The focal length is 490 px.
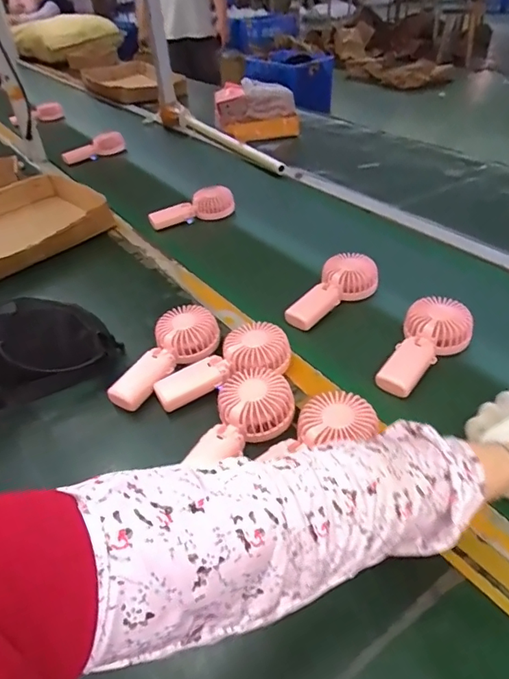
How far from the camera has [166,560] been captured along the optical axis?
0.231 metres

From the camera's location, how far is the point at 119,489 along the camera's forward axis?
0.243 metres

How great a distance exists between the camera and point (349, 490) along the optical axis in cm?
32.0

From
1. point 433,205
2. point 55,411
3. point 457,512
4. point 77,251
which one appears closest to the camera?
point 457,512

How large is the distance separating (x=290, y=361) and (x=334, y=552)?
1.135 ft

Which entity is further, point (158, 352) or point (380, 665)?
point (158, 352)

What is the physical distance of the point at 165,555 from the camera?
0.759 feet

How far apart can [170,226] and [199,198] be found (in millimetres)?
84

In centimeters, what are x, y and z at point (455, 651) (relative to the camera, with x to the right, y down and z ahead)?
(15.9, 24.6, 38.8)

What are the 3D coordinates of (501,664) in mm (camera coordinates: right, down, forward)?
(191, 251, 381)

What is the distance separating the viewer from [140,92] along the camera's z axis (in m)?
1.601

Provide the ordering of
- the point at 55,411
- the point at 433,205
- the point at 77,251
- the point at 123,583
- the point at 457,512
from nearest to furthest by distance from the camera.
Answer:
the point at 123,583, the point at 457,512, the point at 55,411, the point at 77,251, the point at 433,205

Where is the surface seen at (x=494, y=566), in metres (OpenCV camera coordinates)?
(0.213, 0.201, 0.435)

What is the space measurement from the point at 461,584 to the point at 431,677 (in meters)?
0.080

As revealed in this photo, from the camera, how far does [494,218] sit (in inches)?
40.67

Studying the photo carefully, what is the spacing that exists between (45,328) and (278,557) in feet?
1.534

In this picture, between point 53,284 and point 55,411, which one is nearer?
point 55,411

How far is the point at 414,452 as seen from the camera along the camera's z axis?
1.213ft

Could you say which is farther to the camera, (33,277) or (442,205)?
(442,205)

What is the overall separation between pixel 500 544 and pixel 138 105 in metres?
1.646

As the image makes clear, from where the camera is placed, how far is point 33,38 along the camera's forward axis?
6.088ft

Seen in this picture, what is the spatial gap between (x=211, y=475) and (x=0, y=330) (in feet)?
1.559

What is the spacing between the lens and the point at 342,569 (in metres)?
0.329
